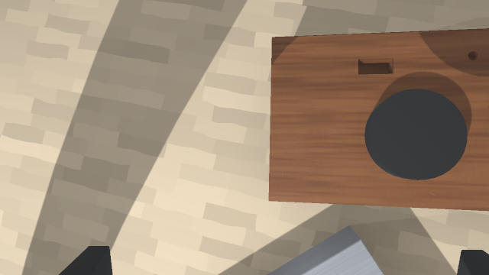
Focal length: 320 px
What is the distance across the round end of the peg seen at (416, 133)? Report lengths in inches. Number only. 1.7
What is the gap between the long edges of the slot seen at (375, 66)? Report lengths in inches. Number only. 0.3
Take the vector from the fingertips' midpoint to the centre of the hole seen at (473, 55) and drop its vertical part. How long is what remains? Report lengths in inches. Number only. 5.0
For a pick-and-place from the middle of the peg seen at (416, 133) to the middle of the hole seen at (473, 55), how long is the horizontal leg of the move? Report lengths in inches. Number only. 2.0
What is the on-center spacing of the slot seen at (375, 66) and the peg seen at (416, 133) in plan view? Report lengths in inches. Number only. 1.6
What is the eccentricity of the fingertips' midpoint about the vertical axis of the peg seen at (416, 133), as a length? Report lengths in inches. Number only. 3.0
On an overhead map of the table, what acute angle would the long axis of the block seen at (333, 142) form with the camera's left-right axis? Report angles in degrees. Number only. 2
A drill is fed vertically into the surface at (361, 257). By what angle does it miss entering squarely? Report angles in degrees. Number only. 0
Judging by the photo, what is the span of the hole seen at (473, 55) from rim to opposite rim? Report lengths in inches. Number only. 0.2
